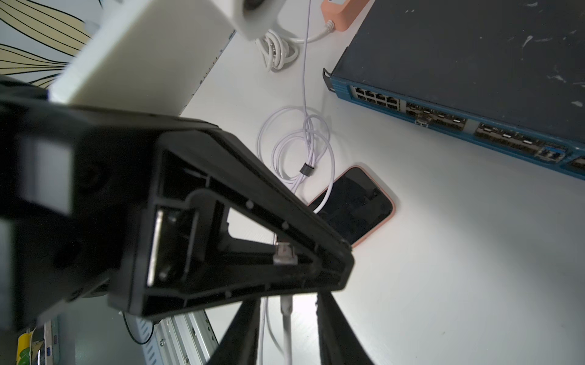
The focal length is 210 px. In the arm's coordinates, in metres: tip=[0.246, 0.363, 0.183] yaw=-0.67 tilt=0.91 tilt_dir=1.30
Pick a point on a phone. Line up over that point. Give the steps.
Phone: pixel (358, 208)
Where the gripper would land: (289, 296)
Gap right in the picture ≈ 0.013 m
Gap up in the picture ≈ 0.070 m
Picture right, in the arm's axes = (cos(yaw), sin(yaw)) = (cos(-0.67), sin(-0.67)) = (0.784, -0.621)
Picture up, in the arm's axes = (-sin(yaw), cos(yaw)) = (0.621, 0.784)
Move = gap right × picture right + gap up × picture up = 0.013 × (0.784, -0.621) + 0.070 × (0.621, 0.784) = (0.054, 0.047) m
Goal = tip + move = (0.246, 0.363) + (0.054, 0.047) = (0.300, 0.410) m
Length of the move = √(0.054² + 0.047²) = 0.072 m
Lined up before the move (within 0.02 m)? 0.072 ≥ 0.02, so no
